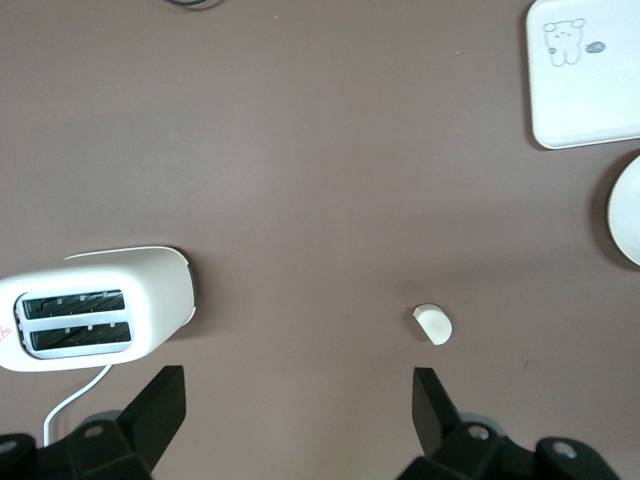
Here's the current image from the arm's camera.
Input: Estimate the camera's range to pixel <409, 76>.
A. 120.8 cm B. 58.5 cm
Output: B
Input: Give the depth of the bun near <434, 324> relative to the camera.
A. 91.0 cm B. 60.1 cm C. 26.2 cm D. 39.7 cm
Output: B
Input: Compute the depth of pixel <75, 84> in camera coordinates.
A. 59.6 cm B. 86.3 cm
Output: A
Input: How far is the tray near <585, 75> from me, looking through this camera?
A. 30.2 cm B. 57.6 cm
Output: B
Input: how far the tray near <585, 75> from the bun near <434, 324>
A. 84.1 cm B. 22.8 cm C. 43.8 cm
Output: C
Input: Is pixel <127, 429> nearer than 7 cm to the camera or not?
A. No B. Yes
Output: A
